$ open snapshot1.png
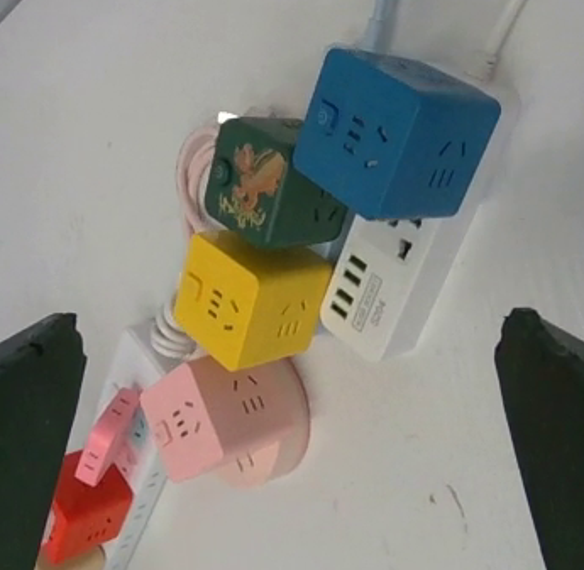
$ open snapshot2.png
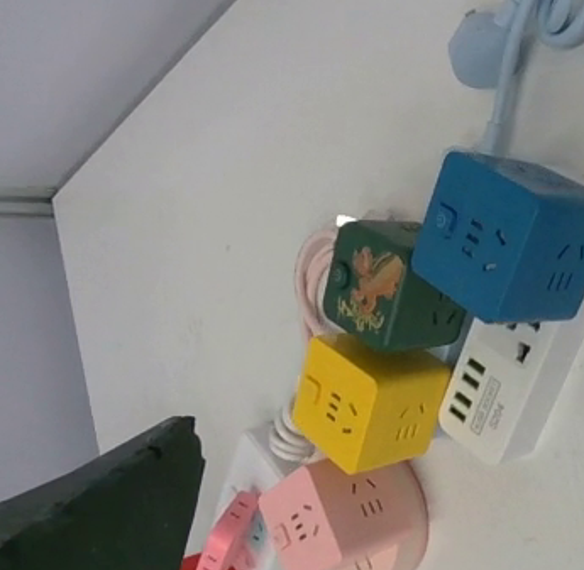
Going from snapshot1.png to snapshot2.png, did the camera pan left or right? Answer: left
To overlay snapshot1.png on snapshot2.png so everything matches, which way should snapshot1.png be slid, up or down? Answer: down
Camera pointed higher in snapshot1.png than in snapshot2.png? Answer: no
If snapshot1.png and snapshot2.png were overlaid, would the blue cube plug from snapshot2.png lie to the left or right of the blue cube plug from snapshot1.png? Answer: right
